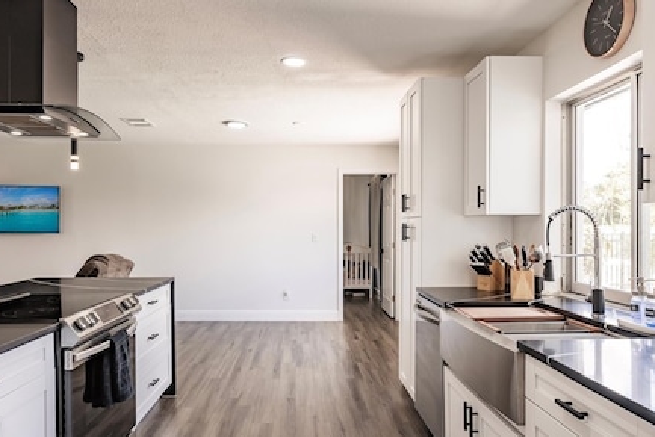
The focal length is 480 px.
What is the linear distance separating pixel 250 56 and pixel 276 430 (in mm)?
2411

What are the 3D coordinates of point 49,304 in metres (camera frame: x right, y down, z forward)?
(-1.34, 0.42, 2.29)

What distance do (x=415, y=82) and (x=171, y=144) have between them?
160 inches

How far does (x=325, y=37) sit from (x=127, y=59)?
1.39 meters

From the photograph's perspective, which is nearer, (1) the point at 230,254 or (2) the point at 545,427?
(2) the point at 545,427

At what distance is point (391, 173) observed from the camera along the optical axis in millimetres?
6578

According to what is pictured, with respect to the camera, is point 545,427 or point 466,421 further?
point 466,421

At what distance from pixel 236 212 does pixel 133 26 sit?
3.92m

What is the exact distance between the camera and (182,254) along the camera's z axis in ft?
21.4

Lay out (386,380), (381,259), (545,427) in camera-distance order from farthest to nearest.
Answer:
(381,259) → (386,380) → (545,427)

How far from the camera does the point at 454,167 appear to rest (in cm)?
315

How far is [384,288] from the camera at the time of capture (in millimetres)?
7268

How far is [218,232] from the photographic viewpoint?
258 inches

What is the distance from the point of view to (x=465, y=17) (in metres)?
2.68

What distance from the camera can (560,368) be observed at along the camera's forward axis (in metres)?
1.37

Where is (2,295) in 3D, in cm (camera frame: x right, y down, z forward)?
(-174, 41, 255)

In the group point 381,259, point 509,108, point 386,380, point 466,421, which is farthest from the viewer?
point 381,259

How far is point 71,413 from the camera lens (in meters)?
1.91

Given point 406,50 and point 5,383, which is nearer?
point 5,383

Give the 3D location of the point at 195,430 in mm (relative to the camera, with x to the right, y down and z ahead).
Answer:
(-819, 1316, 2943)

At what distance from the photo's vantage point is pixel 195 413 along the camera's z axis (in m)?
3.21

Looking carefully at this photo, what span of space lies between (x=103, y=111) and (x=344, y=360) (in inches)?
131

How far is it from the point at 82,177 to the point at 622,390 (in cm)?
679
